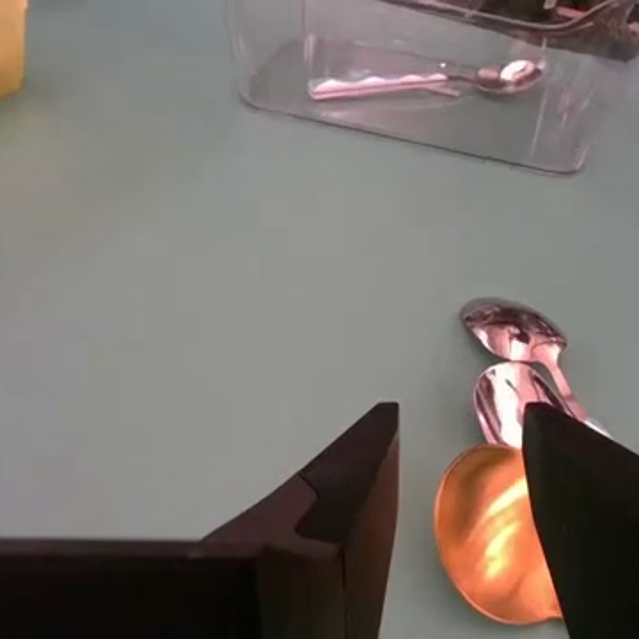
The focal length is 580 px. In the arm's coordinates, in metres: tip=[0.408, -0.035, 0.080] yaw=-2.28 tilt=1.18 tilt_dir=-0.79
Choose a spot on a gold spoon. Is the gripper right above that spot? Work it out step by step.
Gold spoon: pixel (490, 533)
Spot straight below the gripper: (393, 601)
Error right in the picture: about 0.024 m
Error up in the picture: about 0.011 m
Picture right, in the arm's axes = (cos(yaw), sin(yaw)) = (cos(-2.28), sin(-2.28)) = (-0.651, -0.759)
Picture up, in the arm's axes = (-sin(yaw), cos(yaw)) = (0.759, -0.651)
Move = error right * picture right + error up * picture up = 0.024 * (-0.651, -0.759) + 0.011 * (0.759, -0.651) = (-0.007, -0.025) m
Target = tip + move = (0.408, -0.035) + (-0.007, -0.025) = (0.401, -0.060) m
Distance to move = sqrt((-0.007)^2 + (-0.025)^2) = 0.026 m
Lined up (within 0.02 m)? 0.026 >= 0.02, so no
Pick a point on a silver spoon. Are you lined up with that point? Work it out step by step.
Silver spoon: pixel (419, 80)
Spot straight below the gripper: (393, 601)
Error right in the picture: about 0.008 m
Error up in the picture: about 0.314 m
Picture right, in the arm's axes = (cos(yaw), sin(yaw)) = (cos(-2.28), sin(-2.28)) = (-0.651, -0.759)
Picture up, in the arm's axes = (-sin(yaw), cos(yaw)) = (0.759, -0.651)
Move = error right * picture right + error up * picture up = 0.008 * (-0.651, -0.759) + 0.314 * (0.759, -0.651) = (0.233, -0.210) m
Target = tip + move = (0.408, -0.035) + (0.233, -0.210) = (0.641, -0.245) m
Distance to move = sqrt(0.233^2 + (-0.210)^2) = 0.314 m
Lined up (within 0.02 m)? 0.314 >= 0.02, so no
